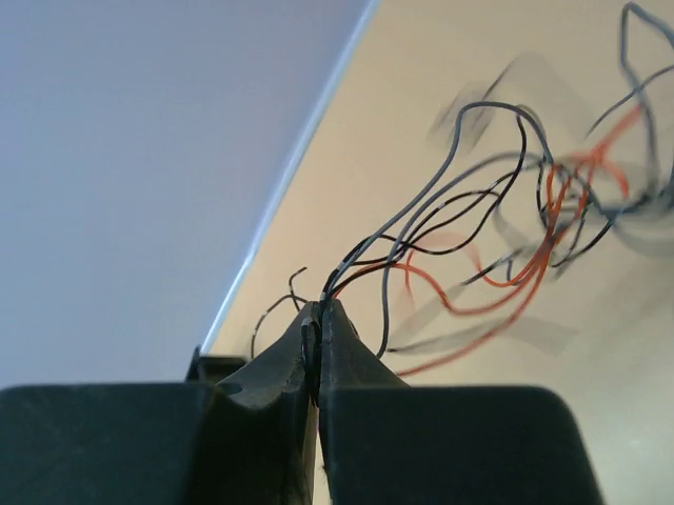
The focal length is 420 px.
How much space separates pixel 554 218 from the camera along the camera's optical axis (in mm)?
267

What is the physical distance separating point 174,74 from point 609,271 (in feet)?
1.62

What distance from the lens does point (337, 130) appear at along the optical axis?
0.53 meters

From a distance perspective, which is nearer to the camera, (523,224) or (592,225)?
(592,225)

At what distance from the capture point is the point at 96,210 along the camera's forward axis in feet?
1.93

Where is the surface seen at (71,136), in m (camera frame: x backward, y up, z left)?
(-0.507, 0.147, 0.330)

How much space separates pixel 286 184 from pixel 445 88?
0.32 m

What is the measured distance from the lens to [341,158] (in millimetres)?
508

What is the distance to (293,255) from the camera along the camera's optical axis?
579mm

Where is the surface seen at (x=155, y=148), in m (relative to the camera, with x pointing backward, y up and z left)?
(-0.553, 0.143, 0.245)

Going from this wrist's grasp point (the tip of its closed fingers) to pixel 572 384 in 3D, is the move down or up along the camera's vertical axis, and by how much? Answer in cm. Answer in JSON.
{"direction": "down", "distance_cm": 5.7}

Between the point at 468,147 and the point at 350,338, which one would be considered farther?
the point at 468,147

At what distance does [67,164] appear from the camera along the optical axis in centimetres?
52.9

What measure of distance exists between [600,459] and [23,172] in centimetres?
65.2

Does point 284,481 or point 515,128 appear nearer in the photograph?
point 284,481

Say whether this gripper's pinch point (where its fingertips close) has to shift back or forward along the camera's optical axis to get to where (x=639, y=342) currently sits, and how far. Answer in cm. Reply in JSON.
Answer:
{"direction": "forward", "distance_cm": 6.8}

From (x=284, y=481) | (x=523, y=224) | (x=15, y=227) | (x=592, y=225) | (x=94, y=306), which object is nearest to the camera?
(x=284, y=481)

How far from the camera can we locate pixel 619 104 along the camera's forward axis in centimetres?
24.4

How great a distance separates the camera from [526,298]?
27.5 centimetres

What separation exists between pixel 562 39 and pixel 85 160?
0.54 m

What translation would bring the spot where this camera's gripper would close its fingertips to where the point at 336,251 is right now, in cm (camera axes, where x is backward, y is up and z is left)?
(-33.6, 2.3, -0.2)

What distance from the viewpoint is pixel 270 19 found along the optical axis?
0.49 meters

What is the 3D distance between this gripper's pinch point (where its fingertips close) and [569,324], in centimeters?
17.7

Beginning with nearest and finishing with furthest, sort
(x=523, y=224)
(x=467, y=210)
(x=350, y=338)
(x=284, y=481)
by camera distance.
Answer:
1. (x=284, y=481)
2. (x=350, y=338)
3. (x=523, y=224)
4. (x=467, y=210)

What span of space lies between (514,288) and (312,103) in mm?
409

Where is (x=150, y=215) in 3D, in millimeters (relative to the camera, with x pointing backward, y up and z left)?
(-620, 60, 283)

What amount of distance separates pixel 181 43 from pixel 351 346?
1.635ft
